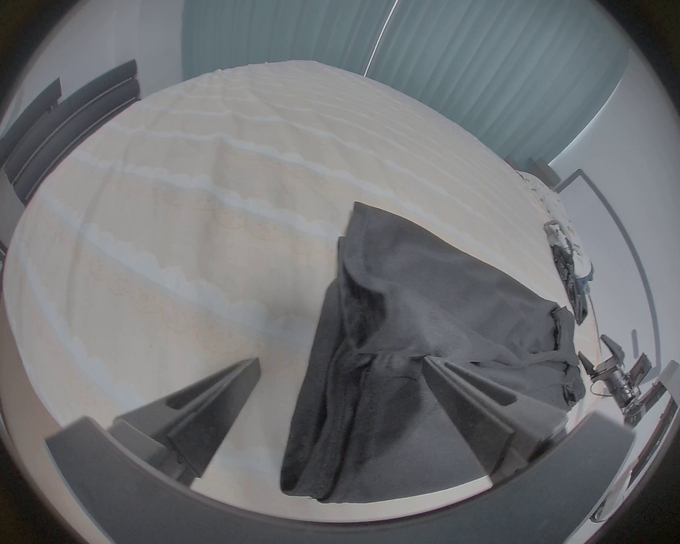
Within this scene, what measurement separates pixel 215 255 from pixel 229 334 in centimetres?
5.3

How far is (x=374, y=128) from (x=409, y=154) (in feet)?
0.269

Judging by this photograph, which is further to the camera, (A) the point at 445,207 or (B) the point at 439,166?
(B) the point at 439,166

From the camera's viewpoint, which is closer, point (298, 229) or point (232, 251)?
point (232, 251)

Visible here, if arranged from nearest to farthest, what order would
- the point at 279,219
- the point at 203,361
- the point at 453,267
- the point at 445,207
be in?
the point at 203,361 → the point at 279,219 → the point at 453,267 → the point at 445,207

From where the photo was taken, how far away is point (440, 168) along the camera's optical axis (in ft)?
0.919

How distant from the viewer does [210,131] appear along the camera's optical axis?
0.162 metres

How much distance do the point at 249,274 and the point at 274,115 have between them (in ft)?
0.818

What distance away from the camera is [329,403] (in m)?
0.088

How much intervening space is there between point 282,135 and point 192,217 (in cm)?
15.3

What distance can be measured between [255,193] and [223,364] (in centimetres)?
12.9

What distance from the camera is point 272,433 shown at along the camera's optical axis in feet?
0.232

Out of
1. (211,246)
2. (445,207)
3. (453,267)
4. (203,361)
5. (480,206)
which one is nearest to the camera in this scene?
(203,361)

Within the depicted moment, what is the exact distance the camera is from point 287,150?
175 millimetres

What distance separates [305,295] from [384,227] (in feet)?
0.283

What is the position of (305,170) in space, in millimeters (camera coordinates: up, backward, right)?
(101, -168, -34)

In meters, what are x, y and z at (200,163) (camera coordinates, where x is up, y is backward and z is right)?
(0.105, -0.134, -0.134)

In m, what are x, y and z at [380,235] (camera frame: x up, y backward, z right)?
(0.029, -0.145, 0.033)

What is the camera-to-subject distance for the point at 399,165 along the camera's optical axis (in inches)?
9.09

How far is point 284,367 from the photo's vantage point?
9.2 centimetres

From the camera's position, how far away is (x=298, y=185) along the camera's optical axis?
0.512 feet

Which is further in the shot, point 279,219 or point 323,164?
point 323,164

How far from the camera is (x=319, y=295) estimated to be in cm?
11.9
